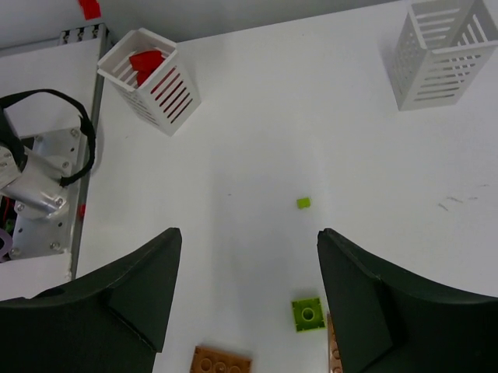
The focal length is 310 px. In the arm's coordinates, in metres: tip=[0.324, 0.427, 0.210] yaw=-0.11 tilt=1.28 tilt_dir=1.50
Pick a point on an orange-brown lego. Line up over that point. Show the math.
Orange-brown lego: at (210, 360)
Going straight down, the gripper lands at: (278, 287)
Offset right in the image: about -0.074 m
Offset up in the image: about -0.074 m
Image right, in the arm's axes = (cos(yaw), sin(yaw)) = (cos(-0.11), sin(-0.11)) = (0.994, -0.110)
Image up, in the arm's axes = (-sin(yaw), cos(yaw)) = (0.110, 0.994)
Move = offset right * image right + offset up * image up = -0.074 * (0.994, -0.110) + (-0.074) * (0.110, 0.994) = (-0.082, -0.065) m
Target = tip + move = (0.324, 0.427) + (-0.082, -0.065) = (0.242, 0.362) m
Length of the move = sqrt((-0.082)^2 + (-0.065)^2) = 0.105 m
Lined up to begin with (within 0.02 m)? 0.105 >= 0.02, so no
